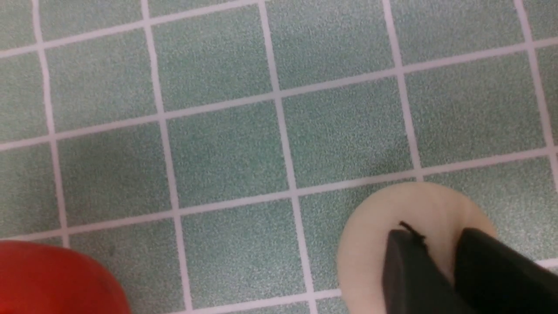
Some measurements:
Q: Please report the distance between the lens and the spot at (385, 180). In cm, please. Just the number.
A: 14
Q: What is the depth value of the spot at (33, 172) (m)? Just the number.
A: 0.15
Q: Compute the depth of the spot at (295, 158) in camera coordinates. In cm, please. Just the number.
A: 14
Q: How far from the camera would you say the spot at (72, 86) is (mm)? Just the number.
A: 152
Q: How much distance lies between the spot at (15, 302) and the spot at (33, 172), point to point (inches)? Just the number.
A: 3
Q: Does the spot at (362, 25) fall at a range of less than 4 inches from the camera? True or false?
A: false
